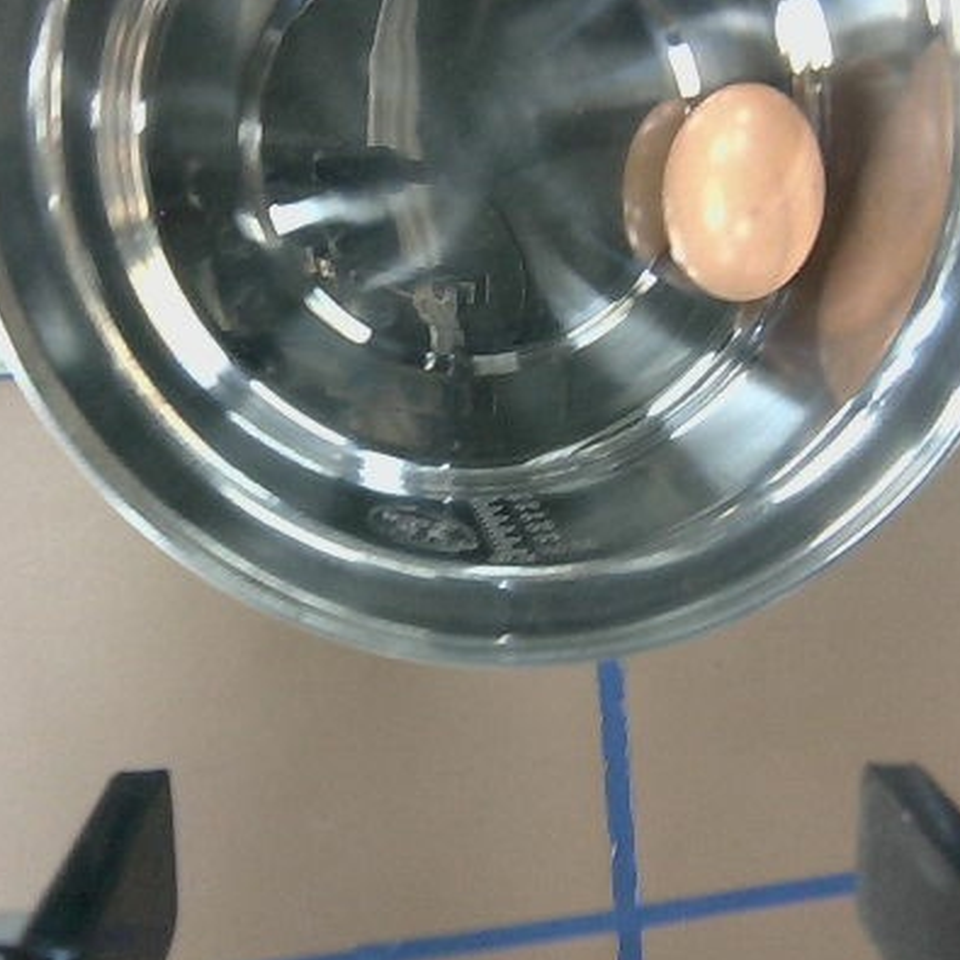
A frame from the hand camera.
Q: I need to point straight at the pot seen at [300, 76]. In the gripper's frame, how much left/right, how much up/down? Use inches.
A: To center the pot seen at [300, 76] on the tool axis, the gripper moves 1.8 in to the left and 5.0 in up.
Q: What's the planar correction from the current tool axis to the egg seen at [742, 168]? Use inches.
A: To center the egg seen at [742, 168] on the tool axis, the gripper moves 2.8 in to the right and 4.0 in up.
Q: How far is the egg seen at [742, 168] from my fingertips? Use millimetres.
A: The egg seen at [742, 168] sits 187 mm from the gripper's fingertips.
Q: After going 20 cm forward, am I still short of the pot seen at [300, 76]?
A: no
